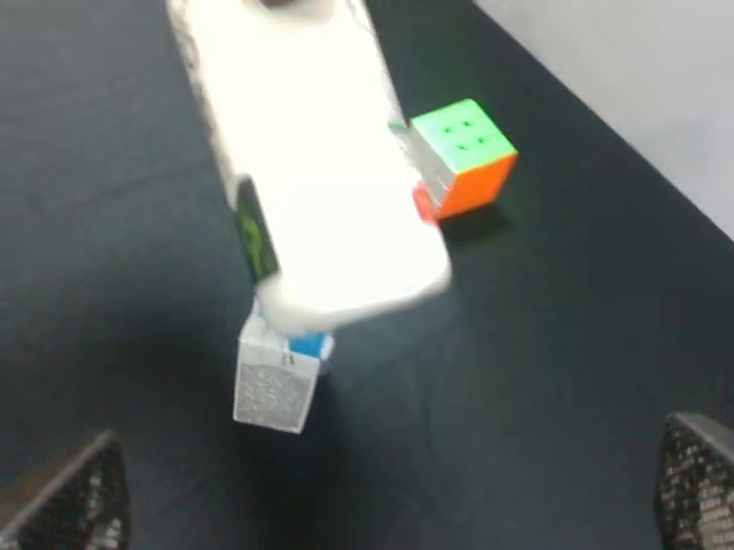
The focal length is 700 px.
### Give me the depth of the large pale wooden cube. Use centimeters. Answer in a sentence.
I can't find the large pale wooden cube in this picture.

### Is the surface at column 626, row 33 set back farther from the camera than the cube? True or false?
true

